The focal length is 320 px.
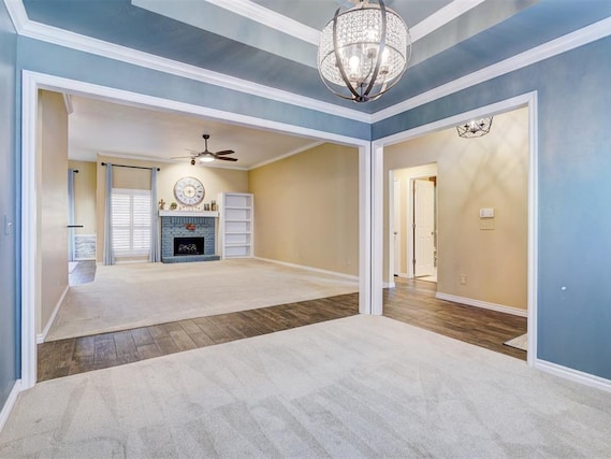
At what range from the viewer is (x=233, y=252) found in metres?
10.6

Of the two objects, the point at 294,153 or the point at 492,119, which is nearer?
the point at 492,119

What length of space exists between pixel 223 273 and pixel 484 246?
17.1 feet

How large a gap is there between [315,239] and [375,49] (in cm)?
605

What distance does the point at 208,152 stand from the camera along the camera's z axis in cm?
770

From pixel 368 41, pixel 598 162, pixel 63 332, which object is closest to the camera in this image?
pixel 368 41

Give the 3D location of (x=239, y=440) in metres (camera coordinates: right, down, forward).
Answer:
(-0.35, 1.12, 1.71)

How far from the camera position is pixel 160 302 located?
461 cm

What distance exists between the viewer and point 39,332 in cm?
313

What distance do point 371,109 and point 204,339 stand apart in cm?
322

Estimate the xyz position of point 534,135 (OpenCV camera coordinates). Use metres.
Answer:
(1.84, -0.75, 2.59)

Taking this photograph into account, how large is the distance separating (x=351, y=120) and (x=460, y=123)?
1309mm

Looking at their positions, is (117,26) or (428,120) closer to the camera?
(117,26)

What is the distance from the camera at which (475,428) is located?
5.91 feet

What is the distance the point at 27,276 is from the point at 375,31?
275 cm

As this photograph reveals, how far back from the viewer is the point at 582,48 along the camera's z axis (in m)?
2.34

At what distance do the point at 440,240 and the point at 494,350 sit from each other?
2.43 meters

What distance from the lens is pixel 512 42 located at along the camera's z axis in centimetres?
247

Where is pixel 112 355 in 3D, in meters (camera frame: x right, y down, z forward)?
(-1.69, 1.10, 2.83)

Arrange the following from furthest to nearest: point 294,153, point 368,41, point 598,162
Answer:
point 294,153 > point 598,162 > point 368,41

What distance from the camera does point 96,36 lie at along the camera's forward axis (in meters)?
2.40

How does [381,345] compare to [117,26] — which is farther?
[381,345]

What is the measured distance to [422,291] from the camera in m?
5.52
